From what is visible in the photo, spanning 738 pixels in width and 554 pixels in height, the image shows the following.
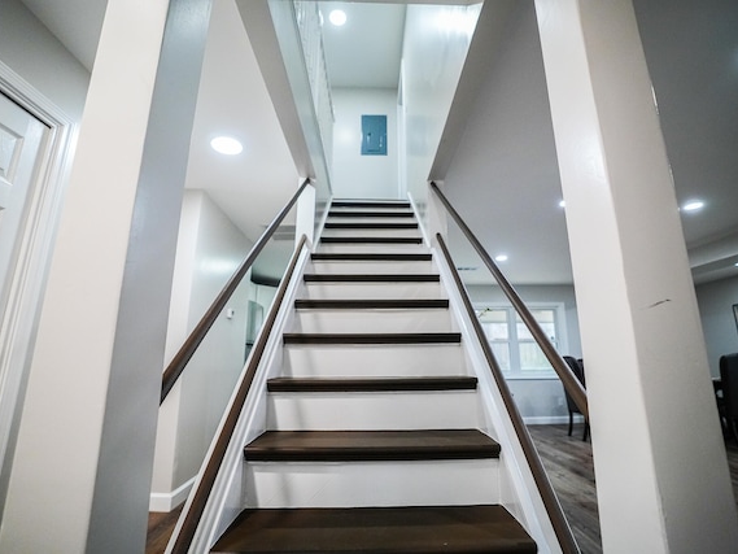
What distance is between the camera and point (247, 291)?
3987mm

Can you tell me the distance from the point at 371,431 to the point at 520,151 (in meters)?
2.09

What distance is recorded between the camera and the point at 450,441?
1305 mm

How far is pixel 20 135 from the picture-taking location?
4.95ft

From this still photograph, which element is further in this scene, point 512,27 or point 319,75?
point 319,75

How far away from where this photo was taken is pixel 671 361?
605mm

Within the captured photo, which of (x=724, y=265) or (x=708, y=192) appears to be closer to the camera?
(x=708, y=192)

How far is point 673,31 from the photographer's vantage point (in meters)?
1.46

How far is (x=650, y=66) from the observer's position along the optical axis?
1.66 m

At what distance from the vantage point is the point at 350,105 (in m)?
5.71

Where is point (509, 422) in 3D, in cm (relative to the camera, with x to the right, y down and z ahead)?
(53, 55, 128)

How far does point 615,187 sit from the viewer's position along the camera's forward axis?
2.17 ft

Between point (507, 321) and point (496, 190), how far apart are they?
4346 mm

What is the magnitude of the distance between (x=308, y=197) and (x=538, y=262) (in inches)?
159

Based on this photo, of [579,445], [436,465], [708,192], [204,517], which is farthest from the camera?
[579,445]

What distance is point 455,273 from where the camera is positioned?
2.09 metres

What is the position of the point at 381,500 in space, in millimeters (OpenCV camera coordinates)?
(48, 806, 1225)

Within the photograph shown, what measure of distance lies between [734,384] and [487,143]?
4.76 meters

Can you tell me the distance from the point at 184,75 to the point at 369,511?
1454 millimetres

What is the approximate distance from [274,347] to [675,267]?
59.7 inches

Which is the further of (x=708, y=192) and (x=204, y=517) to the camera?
(x=708, y=192)

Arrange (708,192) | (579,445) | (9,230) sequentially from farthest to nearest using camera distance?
(579,445) > (708,192) > (9,230)

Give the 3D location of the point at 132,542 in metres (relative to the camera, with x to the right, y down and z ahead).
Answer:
(-0.48, 0.54, 0.70)
